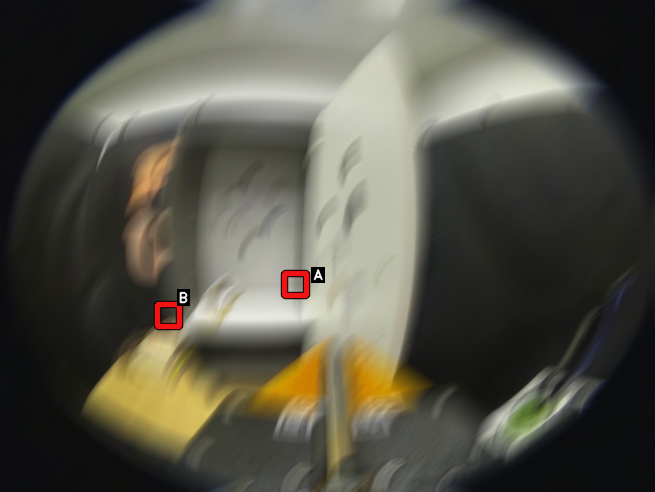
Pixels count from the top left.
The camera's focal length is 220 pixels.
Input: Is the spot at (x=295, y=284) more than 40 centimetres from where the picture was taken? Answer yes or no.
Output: yes
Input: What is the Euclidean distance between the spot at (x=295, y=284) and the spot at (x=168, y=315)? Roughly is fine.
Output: 67 centimetres
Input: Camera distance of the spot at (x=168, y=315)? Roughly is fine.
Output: 82 centimetres
